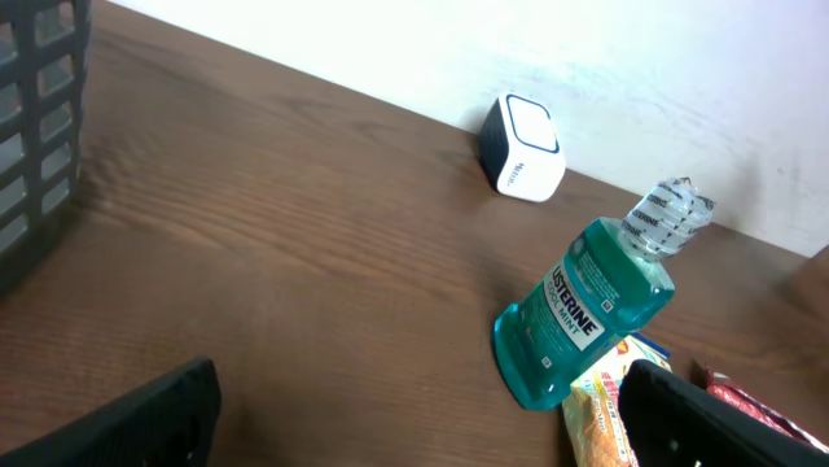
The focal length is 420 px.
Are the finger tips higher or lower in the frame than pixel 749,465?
higher
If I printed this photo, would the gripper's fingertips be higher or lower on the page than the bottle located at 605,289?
lower
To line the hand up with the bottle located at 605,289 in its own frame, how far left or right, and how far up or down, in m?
0.109 meters to the right, 0.063 meters down
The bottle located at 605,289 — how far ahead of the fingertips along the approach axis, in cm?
13.3 centimeters
